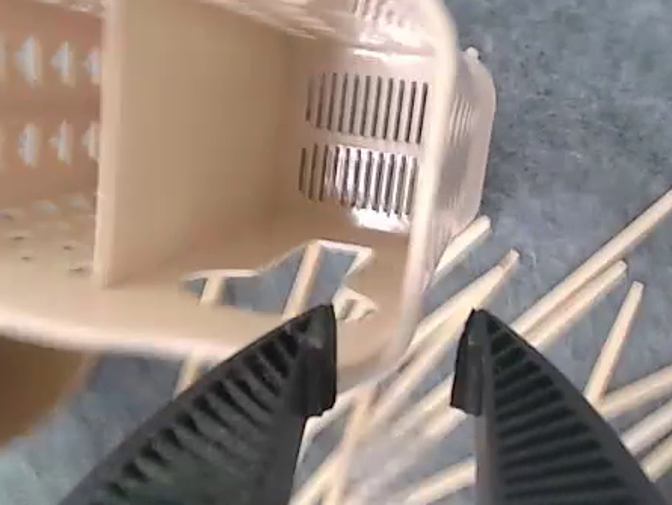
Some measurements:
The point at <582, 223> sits 272 millimetres from the camera.
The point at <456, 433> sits 276 millimetres from the camera.
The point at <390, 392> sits 281 millimetres from the camera.
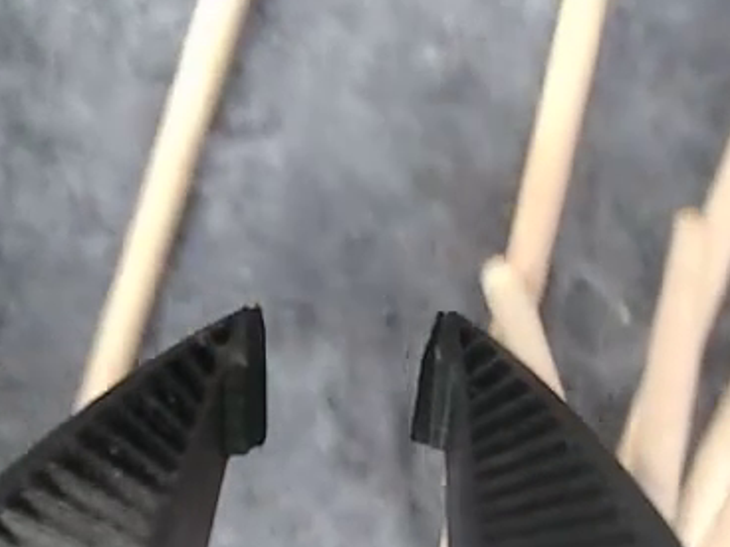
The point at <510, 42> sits 119 millimetres from the camera.
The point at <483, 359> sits 118 millimetres from the camera.
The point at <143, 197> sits 128 millimetres from the camera.
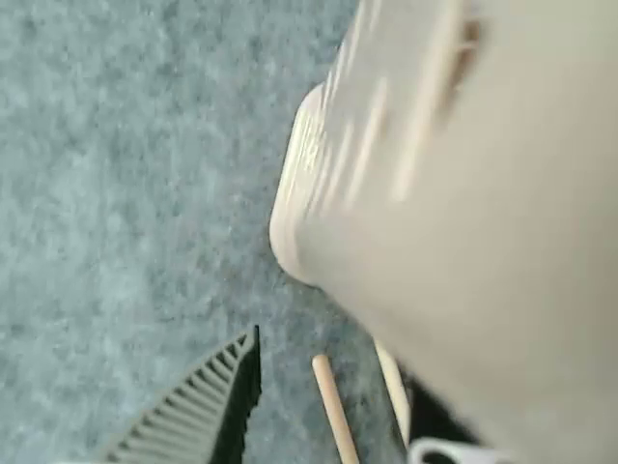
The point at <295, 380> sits 146 millimetres from the camera.
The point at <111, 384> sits 140 millimetres from the camera.
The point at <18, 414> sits 139 millimetres from the camera.
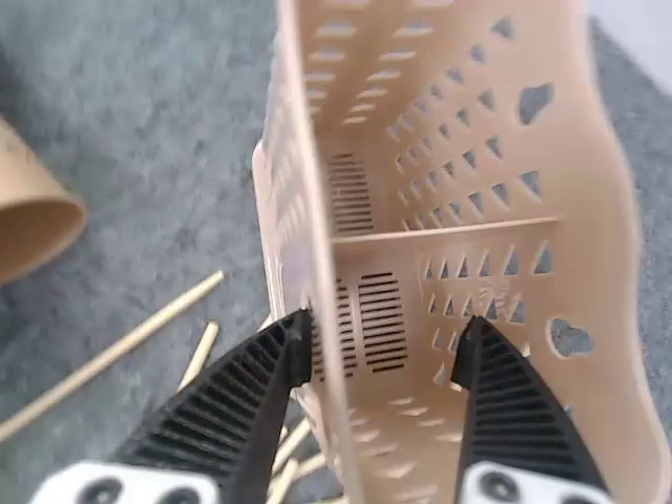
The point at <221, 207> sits 255 millimetres from the camera.
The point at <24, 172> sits 189 millimetres from the camera.
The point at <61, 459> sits 230 millimetres from the camera.
